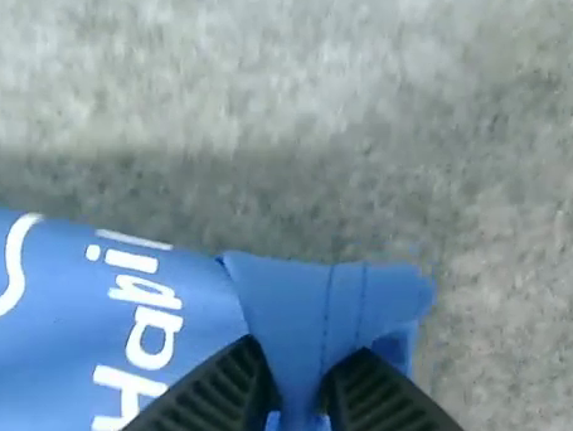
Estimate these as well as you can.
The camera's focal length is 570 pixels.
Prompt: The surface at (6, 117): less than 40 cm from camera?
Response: Yes

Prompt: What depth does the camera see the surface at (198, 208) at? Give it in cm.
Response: 16.7 cm

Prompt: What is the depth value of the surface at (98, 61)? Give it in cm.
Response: 16.0 cm

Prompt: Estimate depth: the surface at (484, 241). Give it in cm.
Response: 16.4 cm

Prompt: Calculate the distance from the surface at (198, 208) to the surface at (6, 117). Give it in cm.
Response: 5.6 cm

